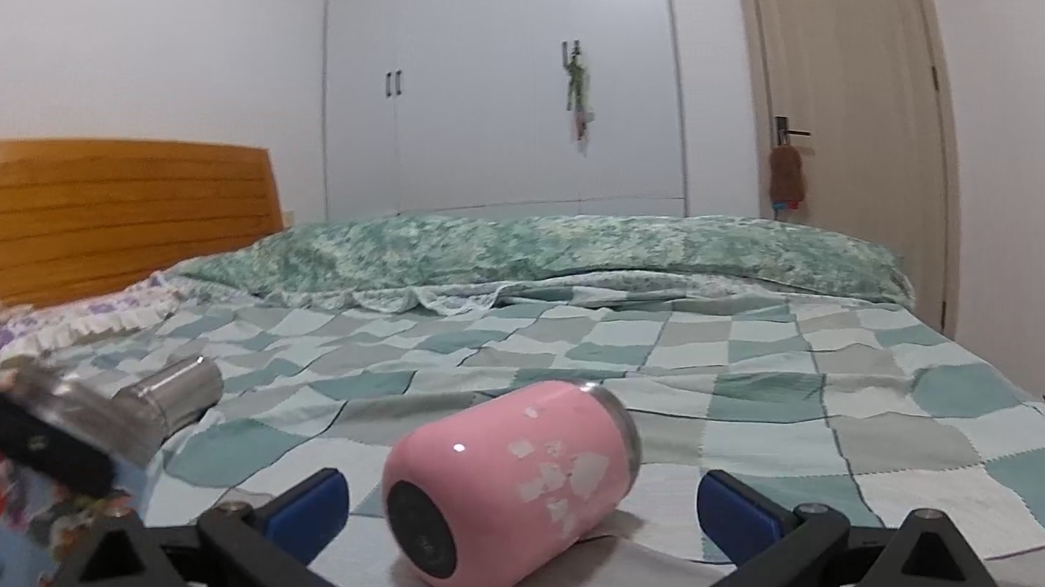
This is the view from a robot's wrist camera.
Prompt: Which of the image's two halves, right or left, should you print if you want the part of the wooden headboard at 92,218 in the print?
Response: Left.

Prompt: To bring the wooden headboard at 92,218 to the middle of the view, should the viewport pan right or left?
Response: Left.

